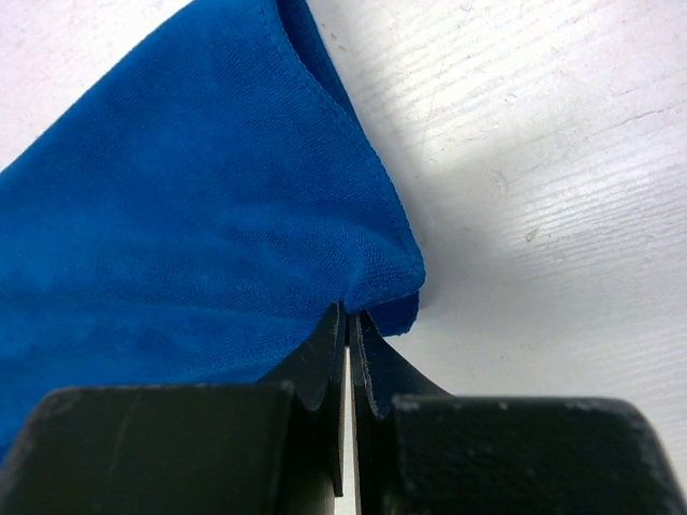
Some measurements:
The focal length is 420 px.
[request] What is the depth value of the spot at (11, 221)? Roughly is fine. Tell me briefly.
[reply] Somewhere near 21 centimeters.
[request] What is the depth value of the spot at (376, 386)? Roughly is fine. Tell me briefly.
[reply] Somewhere near 8 centimeters.
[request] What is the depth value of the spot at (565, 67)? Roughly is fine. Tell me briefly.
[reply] Somewhere near 13 centimeters.
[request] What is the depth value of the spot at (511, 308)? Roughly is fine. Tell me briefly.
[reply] Somewhere near 16 centimeters.
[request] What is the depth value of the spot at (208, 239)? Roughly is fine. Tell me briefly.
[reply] Somewhere near 18 centimeters.
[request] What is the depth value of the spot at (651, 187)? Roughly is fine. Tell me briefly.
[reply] Somewhere near 14 centimeters.
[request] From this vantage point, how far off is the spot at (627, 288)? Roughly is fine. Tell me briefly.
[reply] It's about 15 centimeters away.
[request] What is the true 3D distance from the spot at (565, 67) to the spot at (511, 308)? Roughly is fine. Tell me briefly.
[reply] I'd say 8 centimeters.
